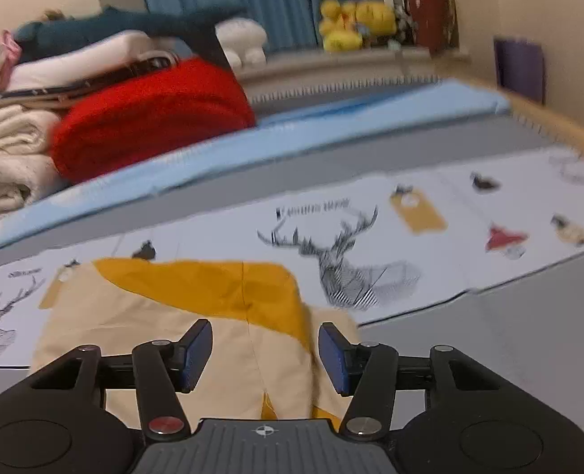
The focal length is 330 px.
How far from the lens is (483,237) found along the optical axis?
41.9 cm

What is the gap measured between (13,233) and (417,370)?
3.277 ft

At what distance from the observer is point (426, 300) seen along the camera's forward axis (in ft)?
1.165

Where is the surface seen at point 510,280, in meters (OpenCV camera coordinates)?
(0.271, 0.051, 0.348)

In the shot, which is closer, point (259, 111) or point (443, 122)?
point (443, 122)

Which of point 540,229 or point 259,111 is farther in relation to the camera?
point 259,111

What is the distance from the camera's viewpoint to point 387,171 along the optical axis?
0.619 m

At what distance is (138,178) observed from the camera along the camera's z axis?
29.79 inches

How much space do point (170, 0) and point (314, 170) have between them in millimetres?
1631

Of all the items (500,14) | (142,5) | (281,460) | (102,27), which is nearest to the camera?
(281,460)

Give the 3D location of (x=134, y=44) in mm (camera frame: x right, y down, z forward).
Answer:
(-431, -553, 757)

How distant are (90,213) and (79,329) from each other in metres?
0.521

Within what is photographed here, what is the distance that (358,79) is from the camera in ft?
4.062

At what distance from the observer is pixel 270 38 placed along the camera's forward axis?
168.7 cm

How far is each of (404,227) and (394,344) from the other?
0.204m

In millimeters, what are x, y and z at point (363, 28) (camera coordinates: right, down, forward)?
(314, -878, 1195)

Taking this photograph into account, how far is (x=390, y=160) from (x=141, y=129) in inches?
23.81

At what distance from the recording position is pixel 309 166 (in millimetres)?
689

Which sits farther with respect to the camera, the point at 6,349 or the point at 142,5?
the point at 142,5

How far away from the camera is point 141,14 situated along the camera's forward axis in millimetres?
793

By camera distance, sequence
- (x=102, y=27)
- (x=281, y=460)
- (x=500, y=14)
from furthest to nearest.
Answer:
1. (x=500, y=14)
2. (x=102, y=27)
3. (x=281, y=460)

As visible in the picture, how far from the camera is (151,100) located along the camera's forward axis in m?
0.722

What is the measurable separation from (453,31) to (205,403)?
153.3 cm
